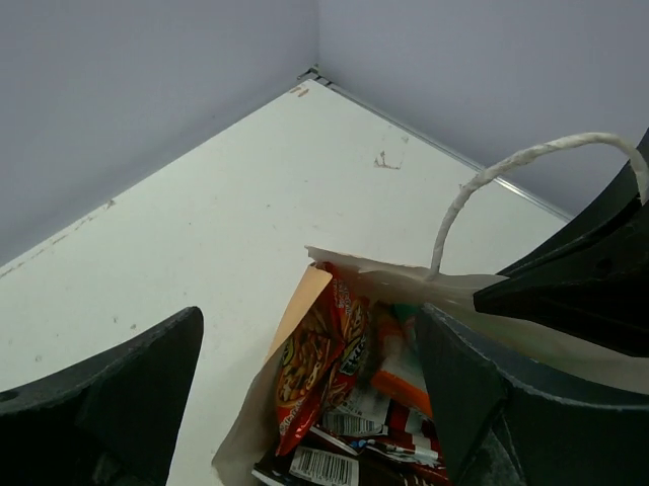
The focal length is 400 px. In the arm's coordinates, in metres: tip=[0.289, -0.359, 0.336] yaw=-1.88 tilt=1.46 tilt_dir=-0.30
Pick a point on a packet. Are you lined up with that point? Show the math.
Packet: at (326, 351)
Going straight down, the gripper lands at: (315, 388)
Offset right in the picture ~ 0.006 m
Offset up in the picture ~ 0.021 m
Picture right, in the arm's axes = (cos(yaw), sin(yaw)) = (cos(-1.88), sin(-1.88)) = (-0.304, -0.953)
Picture up, in the arm's axes = (-sin(yaw), cos(yaw)) = (0.953, -0.304)
Move = offset right * picture right + offset up * picture up = 0.006 * (-0.304, -0.953) + 0.021 * (0.953, -0.304) = (0.018, -0.012) m
Goal = tip + move = (0.289, -0.359) + (0.018, -0.012) = (0.307, -0.371) m
Distance to move = sqrt(0.018**2 + (-0.012)**2) = 0.022 m
Lined up (within 0.02 m)? 0.022 >= 0.02, so no
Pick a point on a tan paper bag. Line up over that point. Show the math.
Tan paper bag: at (379, 280)
Going straight down, the gripper lands at: (315, 388)
Offset right in the picture ~ 0.038 m
Offset up in the picture ~ 0.054 m
Picture right, in the arm's axes = (cos(yaw), sin(yaw)) = (cos(-1.88), sin(-1.88)) = (-0.304, -0.953)
Picture up, in the arm's axes = (-sin(yaw), cos(yaw)) = (0.953, -0.304)
Move = offset right * picture right + offset up * picture up = 0.038 * (-0.304, -0.953) + 0.054 * (0.953, -0.304) = (0.040, -0.053) m
Goal = tip + move = (0.289, -0.359) + (0.040, -0.053) = (0.329, -0.412) m
Distance to move = sqrt(0.040**2 + (-0.053)**2) = 0.066 m
Lined up before the move (within 0.02 m)? 0.066 >= 0.02, so no
